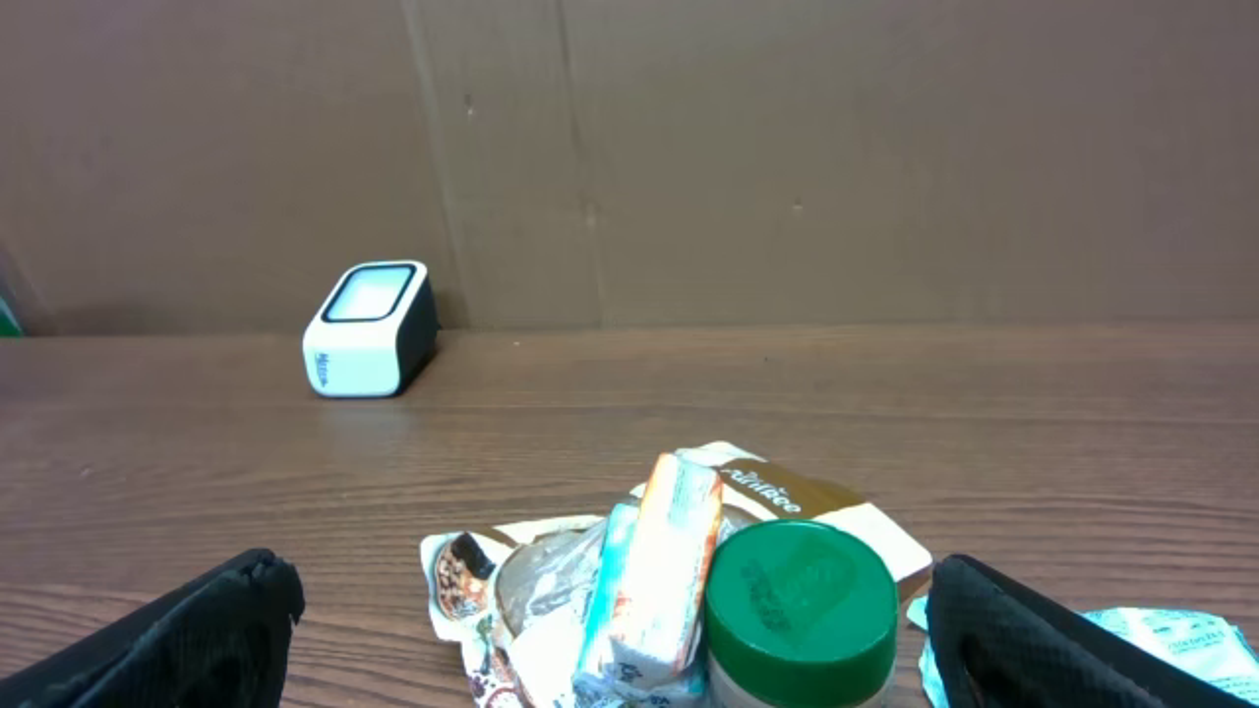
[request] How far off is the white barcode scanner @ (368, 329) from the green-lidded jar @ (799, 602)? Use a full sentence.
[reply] The segment joining the green-lidded jar @ (799, 602) and the white barcode scanner @ (368, 329) has a length of 448 mm.
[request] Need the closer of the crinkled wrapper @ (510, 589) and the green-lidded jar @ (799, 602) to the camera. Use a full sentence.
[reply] Of the crinkled wrapper @ (510, 589) and the green-lidded jar @ (799, 602), nearest the camera position is the green-lidded jar.
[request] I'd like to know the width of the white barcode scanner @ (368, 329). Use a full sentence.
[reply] To fit around the white barcode scanner @ (368, 329), the fingers should spread 119 mm.
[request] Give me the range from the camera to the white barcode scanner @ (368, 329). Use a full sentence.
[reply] From where the picture was taken, the white barcode scanner @ (368, 329) is about 547 mm away.
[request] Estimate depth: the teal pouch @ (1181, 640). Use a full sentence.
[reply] The distance between the lens and the teal pouch @ (1181, 640) is 245 mm.
